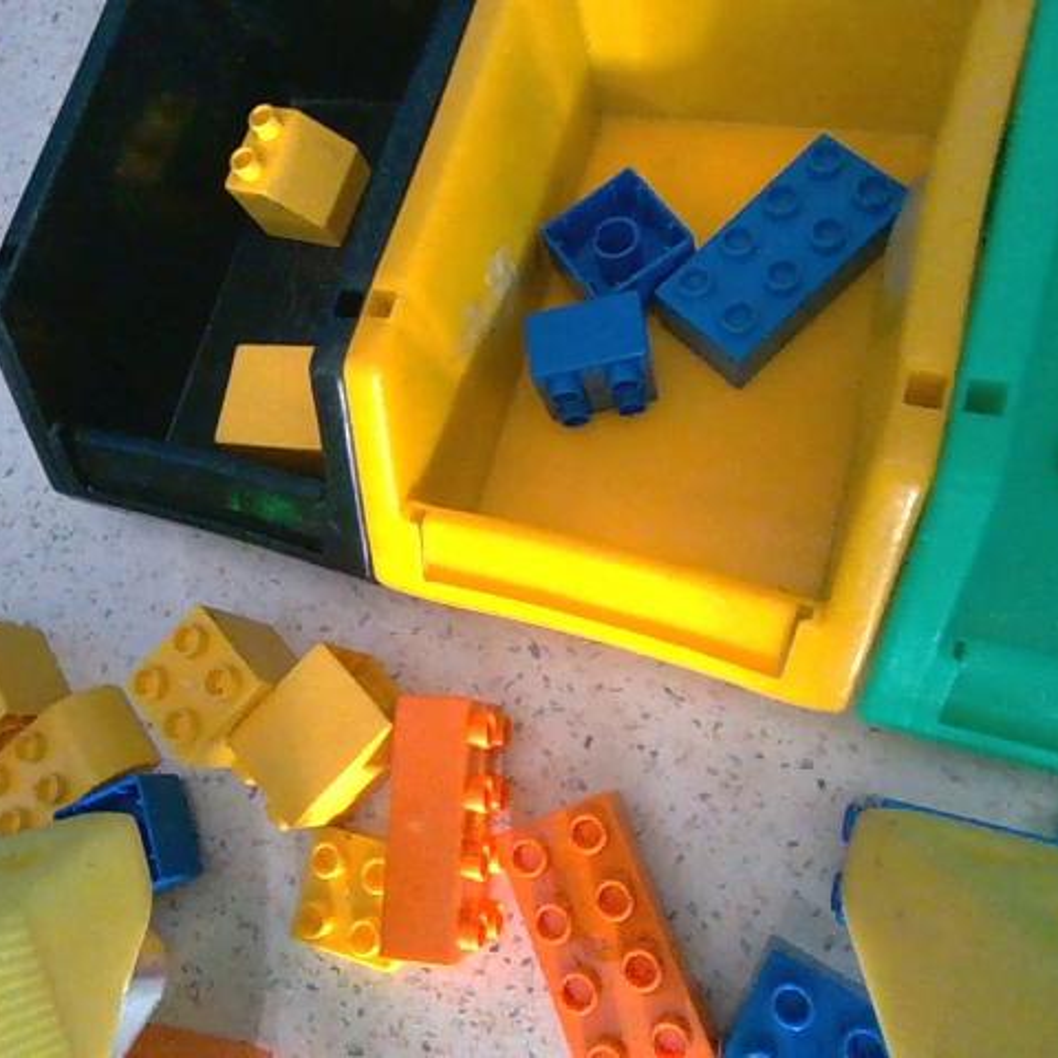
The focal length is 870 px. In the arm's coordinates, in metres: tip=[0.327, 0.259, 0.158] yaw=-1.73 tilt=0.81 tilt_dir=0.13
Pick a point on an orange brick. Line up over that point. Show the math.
Orange brick: pixel (583, 891)
Going straight down, the gripper lands at: (652, 829)
Error right in the image ≈ -0.016 m
Error up in the image ≈ -0.014 m
Image right, in the arm's axes = (cos(yaw), sin(yaw)) = (cos(-1.73), sin(-1.73)) = (-0.159, -0.987)
Image up, in the arm's axes = (-sin(yaw), cos(yaw)) = (0.987, -0.159)
Move = error right × image right + error up × image up = -0.016 × (-0.159, -0.987) + (-0.014) × (0.987, -0.159) = (-0.011, 0.018) m
Target = tip + move = (0.327, 0.259) + (-0.011, 0.018) = (0.316, 0.277) m
Length of the move = √((-0.011)² + 0.018²) = 0.021 m
Lined up before moving (within 0.02 m)? 0.021 ≥ 0.02, so no
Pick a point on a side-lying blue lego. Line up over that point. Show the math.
Side-lying blue lego: pixel (153, 799)
Going straight down, the gripper lands at: (652, 829)
Error right in the image ≈ -0.141 m
Error up in the image ≈ 0.009 m
Image right, in the arm's axes = (cos(yaw), sin(yaw)) = (cos(-1.73), sin(-1.73)) = (-0.159, -0.987)
Image up, in the arm's axes = (-sin(yaw), cos(yaw)) = (0.987, -0.159)
Move = error right × image right + error up × image up = -0.141 × (-0.159, -0.987) + 0.009 × (0.987, -0.159) = (0.031, 0.138) m
Target = tip + move = (0.327, 0.259) + (0.031, 0.138) = (0.358, 0.397) m
Length of the move = √(0.031² + 0.138²) = 0.141 m
Lined up before moving (within 0.02 m)? 0.141 ≥ 0.02, so no
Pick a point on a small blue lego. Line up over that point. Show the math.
Small blue lego: pixel (589, 347)
Going straight down, the gripper lands at: (652, 829)
Error right in the image ≈ -0.004 m
Error up in the image ≈ 0.120 m
Image right, in the arm's axes = (cos(yaw), sin(yaw)) = (cos(-1.73), sin(-1.73)) = (-0.159, -0.987)
Image up, in the arm's axes = (-sin(yaw), cos(yaw)) = (0.987, -0.159)
Move = error right × image right + error up × image up = -0.004 × (-0.159, -0.987) + 0.120 × (0.987, -0.159) = (0.119, -0.015) m
Target = tip + move = (0.327, 0.259) + (0.119, -0.015) = (0.446, 0.244) m
Length of the move = √(0.119² + (-0.015)²) = 0.120 m
Lined up before moving (within 0.02 m)? 0.120 ≥ 0.02, so no
